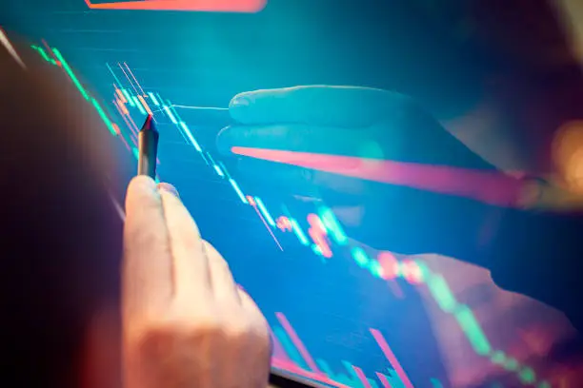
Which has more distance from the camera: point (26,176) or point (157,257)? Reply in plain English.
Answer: In terms of distance to the camera, between point (157,257) and point (26,176) the larger belongs to point (26,176).
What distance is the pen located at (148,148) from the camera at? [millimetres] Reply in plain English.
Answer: From the look of it, the pen located at (148,148) is 339 millimetres from the camera.
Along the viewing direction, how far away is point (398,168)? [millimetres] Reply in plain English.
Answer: The distance between the camera and point (398,168) comes out to 295 millimetres.
